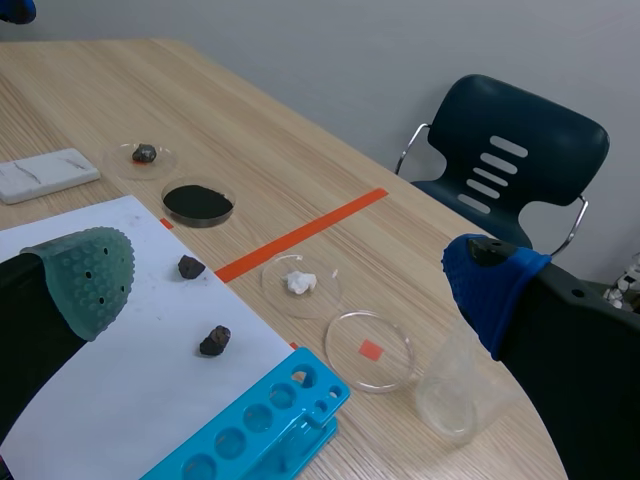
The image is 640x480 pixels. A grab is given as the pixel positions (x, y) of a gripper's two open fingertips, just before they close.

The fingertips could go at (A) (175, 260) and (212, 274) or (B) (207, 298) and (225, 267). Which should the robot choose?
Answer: A

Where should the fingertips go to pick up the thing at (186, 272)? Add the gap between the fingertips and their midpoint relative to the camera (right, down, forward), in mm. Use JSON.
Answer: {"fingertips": [[181, 288], [198, 257]], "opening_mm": 46, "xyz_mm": [-141, 36, 406]}

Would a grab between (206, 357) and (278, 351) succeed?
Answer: No

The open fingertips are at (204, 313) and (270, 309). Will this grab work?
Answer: No

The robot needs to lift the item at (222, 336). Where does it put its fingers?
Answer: [[201, 332], [231, 360]]

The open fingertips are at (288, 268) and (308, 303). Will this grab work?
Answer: Yes

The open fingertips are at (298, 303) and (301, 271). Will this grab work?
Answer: Yes

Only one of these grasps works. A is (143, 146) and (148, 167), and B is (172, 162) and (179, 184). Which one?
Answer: A

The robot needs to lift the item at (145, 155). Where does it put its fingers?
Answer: [[126, 157], [162, 156]]

